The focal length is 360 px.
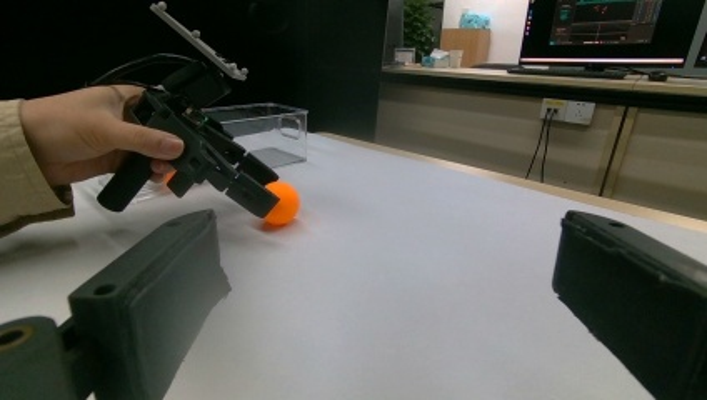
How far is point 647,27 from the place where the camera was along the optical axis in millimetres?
1387

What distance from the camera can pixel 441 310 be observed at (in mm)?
234

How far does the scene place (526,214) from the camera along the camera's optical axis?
370 millimetres

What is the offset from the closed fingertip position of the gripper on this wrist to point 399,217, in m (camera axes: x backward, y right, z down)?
(-0.249, 0.037, 0.011)

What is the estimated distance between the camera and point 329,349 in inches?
7.95

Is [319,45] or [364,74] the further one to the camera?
[364,74]

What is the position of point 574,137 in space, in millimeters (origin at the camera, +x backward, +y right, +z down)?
(-1353, 832, -233)

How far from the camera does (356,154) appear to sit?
22.08 inches

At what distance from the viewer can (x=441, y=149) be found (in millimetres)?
1743

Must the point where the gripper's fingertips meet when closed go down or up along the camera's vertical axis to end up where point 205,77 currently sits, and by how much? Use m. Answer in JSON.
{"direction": "up", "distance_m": 0.108}

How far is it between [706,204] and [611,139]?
338mm

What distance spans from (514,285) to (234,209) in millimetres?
269

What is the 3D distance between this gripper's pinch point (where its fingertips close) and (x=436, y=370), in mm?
119

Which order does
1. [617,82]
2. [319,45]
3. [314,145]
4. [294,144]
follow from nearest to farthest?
[294,144], [314,145], [319,45], [617,82]

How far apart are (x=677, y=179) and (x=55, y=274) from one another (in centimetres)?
159.1

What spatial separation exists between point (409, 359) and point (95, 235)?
11.38 inches

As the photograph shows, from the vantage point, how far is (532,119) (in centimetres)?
143.2

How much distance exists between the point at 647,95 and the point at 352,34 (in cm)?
98.4

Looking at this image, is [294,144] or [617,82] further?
[617,82]

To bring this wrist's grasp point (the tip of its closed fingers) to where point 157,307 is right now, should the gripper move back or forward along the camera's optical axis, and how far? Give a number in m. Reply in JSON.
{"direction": "back", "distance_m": 0.048}

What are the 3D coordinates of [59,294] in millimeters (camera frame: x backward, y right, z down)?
(-242, -198, 64)

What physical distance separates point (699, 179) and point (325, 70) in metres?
1.238

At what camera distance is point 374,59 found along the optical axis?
1.238m

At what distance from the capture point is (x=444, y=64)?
194.1 cm

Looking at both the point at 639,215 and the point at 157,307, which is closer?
the point at 157,307

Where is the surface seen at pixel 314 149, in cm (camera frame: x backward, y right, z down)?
(-58.6, -6.2, -8.1)

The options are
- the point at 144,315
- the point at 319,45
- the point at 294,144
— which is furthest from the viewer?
the point at 319,45
